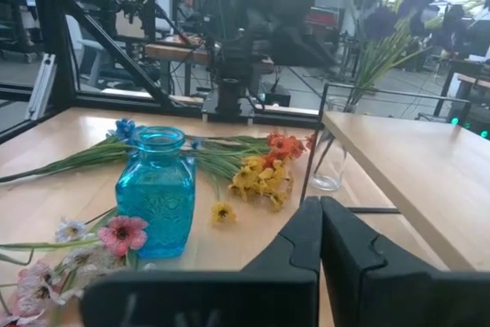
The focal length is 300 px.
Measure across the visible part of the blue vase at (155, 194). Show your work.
Actual span: about 12.9 cm
Opposite edges: (155, 127), (155, 257)
Span in pixels = 257 - 127 = 130 px
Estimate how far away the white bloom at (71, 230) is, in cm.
29.0
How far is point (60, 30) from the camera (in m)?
0.594
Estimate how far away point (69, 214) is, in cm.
34.1
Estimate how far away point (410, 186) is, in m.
0.204
